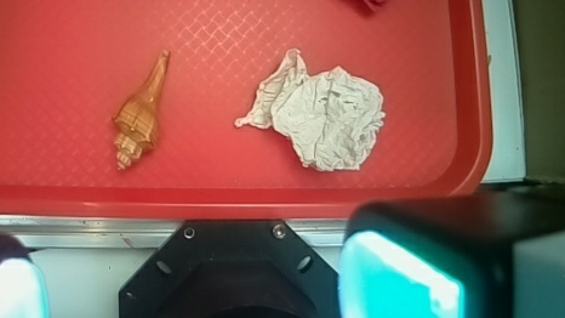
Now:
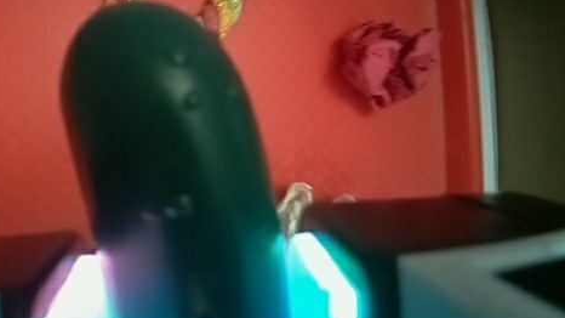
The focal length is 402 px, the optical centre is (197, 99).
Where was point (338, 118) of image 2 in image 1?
[340, 18]
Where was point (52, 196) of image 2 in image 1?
[111, 54]
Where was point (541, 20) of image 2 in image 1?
out of view
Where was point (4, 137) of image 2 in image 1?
[84, 12]
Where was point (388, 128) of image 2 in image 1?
[391, 31]
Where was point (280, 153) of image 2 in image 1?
[286, 41]
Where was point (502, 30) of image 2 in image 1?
out of view
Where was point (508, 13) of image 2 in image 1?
out of view
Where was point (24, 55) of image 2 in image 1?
out of view
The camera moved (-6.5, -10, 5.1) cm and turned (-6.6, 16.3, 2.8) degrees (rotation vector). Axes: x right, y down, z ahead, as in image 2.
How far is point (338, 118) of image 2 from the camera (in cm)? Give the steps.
Match in image 1: (340, 18)
Lens distortion: small
Corrected for the turn = (340, 18) rotated by (6.6, -16.3, -2.8) degrees = (217, -30)
Parallax in y = -30 - 118 = -148 px
Pixels from centre = -30 - 99 = -129 px
Depth = (focal length × move down - pixels from centre × move ahead) / parallax = (402 × (-10) - (-129) × 5.1) / (-148) = (-4020 - (-657.9)) / (-148) = -3362.1 / (-148) = 22.7 cm
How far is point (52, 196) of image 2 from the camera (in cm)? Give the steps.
Match in image 1: (111, 54)
Lens distortion: small
Corrected for the turn = (111, 54) rotated by (6.6, -16.3, -2.8) degrees = (-27, 6)
Parallax in y = 6 - 196 = -190 px
Pixels from centre = 6 - 99 = -93 px
Depth = (focal length × move down - pixels from centre × move ahead) / parallax = (402 × (-10) - (-93) × 5.1) / (-190) = (-4020 - (-474.3)) / (-190) = -3545.7 / (-190) = 18.7 cm
